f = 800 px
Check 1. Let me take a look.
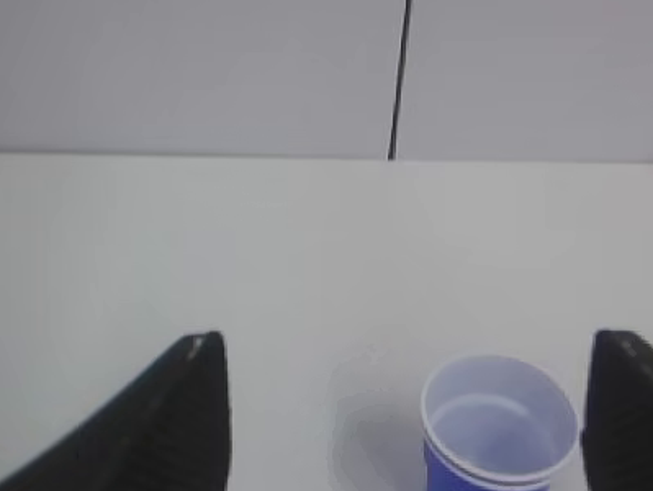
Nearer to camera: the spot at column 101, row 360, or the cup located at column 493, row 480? The cup located at column 493, row 480
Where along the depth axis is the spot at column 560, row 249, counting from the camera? 0.59 m
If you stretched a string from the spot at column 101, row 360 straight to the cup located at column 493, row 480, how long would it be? 0.26 m
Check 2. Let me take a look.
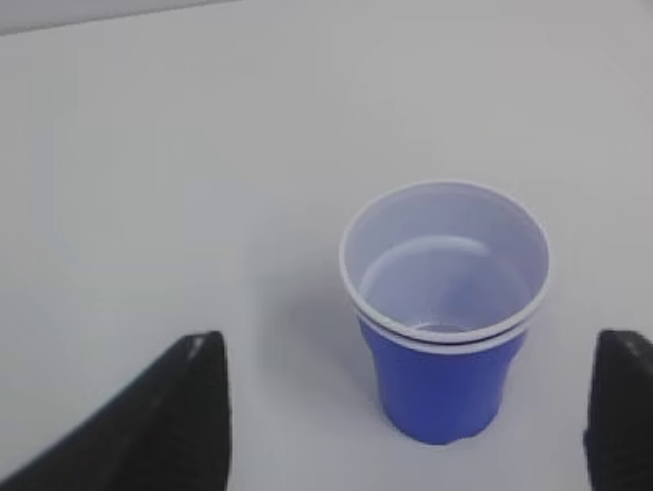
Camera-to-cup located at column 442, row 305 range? 0.31 m
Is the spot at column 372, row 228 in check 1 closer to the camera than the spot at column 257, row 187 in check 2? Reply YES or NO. NO
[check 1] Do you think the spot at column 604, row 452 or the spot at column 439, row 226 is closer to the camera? The spot at column 604, row 452
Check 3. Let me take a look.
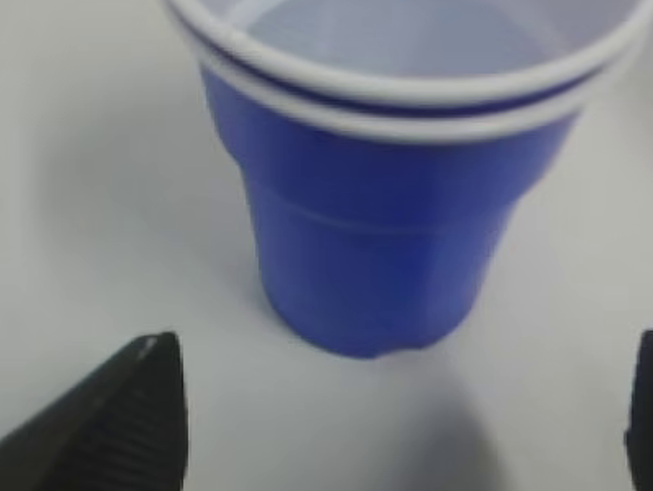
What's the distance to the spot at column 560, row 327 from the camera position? 0.17 m
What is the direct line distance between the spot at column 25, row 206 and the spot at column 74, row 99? 0.04 m
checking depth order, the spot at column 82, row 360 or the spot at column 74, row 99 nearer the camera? The spot at column 82, row 360
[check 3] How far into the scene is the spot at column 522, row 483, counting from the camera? 0.15 m
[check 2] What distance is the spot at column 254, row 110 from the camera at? 0.47 m
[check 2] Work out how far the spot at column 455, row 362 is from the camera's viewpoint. 0.26 m
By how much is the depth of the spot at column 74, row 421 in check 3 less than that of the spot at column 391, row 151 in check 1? 0.58 m
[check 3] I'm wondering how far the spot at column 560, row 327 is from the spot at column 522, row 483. 0.04 m
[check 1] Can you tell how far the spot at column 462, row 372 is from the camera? 0.40 m
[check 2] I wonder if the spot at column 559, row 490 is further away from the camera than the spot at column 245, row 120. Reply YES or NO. NO
